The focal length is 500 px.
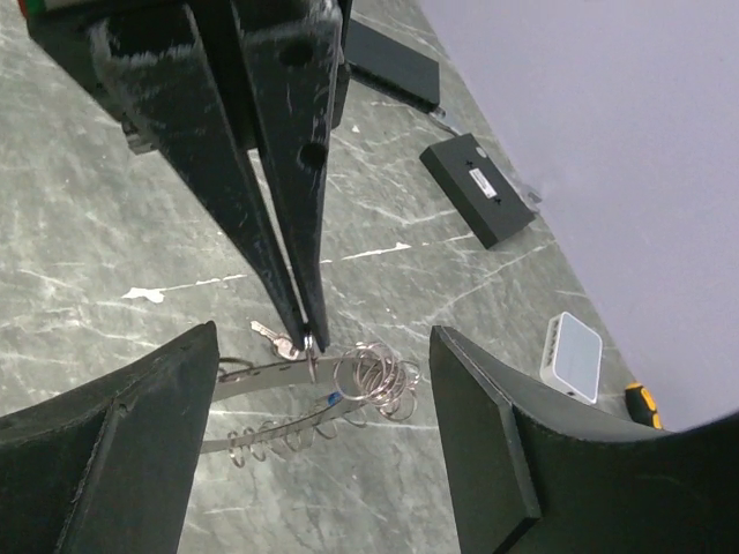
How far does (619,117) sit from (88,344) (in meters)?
0.673

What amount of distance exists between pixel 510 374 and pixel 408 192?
0.565 m

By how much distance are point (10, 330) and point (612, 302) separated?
27.74 inches

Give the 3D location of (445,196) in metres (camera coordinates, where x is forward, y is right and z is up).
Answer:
(0.685, 0.101, 0.109)

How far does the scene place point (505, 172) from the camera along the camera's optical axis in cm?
77.5

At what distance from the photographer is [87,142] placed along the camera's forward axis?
470 millimetres

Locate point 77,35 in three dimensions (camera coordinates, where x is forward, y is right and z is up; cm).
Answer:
(9.9, -6.0, 5.0)

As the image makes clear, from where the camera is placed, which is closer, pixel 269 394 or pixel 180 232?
pixel 269 394

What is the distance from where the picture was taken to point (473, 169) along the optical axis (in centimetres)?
70.1

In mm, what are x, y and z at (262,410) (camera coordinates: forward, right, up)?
(434, -94, -117)

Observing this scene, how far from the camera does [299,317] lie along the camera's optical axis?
17.2cm

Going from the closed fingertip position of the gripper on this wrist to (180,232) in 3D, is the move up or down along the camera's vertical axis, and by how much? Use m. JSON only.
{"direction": "up", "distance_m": 0.061}

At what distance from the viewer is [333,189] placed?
59.4 centimetres

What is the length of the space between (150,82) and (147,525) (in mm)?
88

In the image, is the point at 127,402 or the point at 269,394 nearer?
the point at 127,402

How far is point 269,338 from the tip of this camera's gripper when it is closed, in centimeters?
33.2

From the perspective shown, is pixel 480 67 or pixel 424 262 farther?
pixel 480 67

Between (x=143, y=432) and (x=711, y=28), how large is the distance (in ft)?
2.339

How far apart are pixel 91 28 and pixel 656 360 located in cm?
74.5

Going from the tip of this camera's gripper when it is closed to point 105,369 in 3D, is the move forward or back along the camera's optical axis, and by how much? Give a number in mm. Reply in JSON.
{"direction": "forward", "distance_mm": 239}

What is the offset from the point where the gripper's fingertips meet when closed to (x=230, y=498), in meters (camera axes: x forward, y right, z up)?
(0.242, -0.097, -0.157)

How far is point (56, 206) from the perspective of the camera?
427 millimetres

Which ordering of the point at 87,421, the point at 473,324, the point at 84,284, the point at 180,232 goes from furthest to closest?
the point at 473,324, the point at 180,232, the point at 84,284, the point at 87,421

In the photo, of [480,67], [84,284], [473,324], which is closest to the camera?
[84,284]

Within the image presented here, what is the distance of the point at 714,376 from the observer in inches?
24.73

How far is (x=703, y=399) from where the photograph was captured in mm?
642

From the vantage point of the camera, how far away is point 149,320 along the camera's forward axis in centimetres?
42.2
